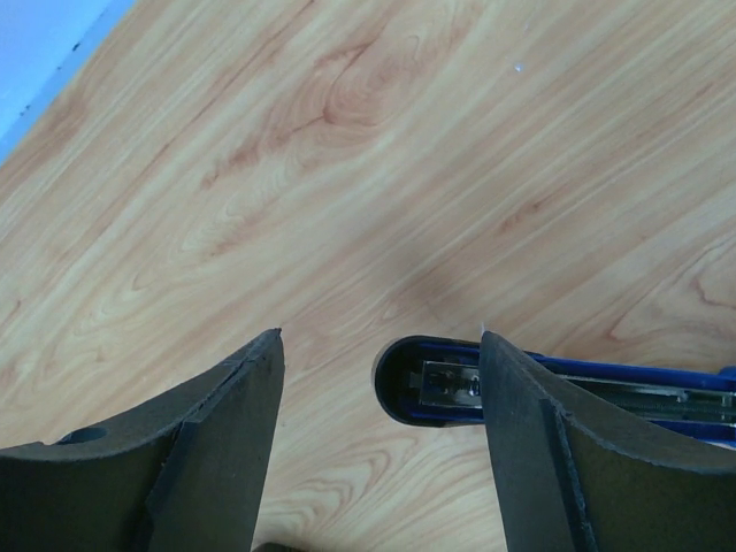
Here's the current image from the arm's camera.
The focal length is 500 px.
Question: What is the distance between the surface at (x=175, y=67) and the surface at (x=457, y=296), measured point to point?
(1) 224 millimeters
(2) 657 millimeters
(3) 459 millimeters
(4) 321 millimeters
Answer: 1

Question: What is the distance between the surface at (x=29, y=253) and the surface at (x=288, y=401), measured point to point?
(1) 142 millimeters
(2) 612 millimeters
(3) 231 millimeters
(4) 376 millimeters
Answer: 3

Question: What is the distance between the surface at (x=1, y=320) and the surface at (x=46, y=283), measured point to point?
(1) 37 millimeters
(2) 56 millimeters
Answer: 2

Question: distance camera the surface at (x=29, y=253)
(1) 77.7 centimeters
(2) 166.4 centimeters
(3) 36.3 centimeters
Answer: 3

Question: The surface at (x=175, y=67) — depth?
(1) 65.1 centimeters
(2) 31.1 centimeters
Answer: 2

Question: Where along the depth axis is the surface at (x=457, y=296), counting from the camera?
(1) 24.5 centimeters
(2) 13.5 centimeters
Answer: 1

